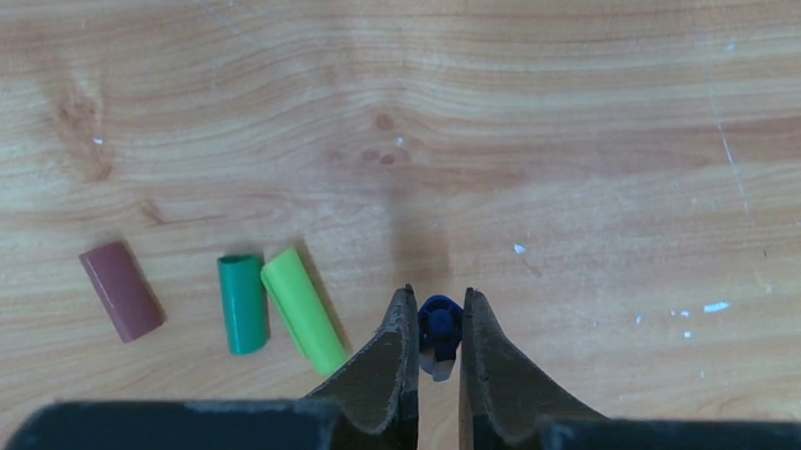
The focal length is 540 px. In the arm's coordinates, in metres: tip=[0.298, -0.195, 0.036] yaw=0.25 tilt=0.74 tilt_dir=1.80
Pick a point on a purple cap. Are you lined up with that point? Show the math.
Purple cap: at (110, 266)
Spot straight below the gripper: (443, 282)
Error right in the image: about -0.102 m
Error up in the image: about 0.005 m
Image right, in the arm's axes = (cos(yaw), sin(yaw)) = (cos(0.25), sin(0.25)) = (0.969, 0.247)
Image up, in the arm's axes = (-sin(yaw), cos(yaw)) = (-0.247, 0.969)
Move = error right * image right + error up * image up = -0.102 * (0.969, 0.247) + 0.005 * (-0.247, 0.969) = (-0.100, -0.020) m
Target = tip + move = (0.298, -0.195) + (-0.100, -0.020) = (0.198, -0.215) m
Distance to move = sqrt((-0.100)^2 + (-0.020)^2) = 0.102 m
Lined up (within 0.02 m)? 0.102 >= 0.02, so no
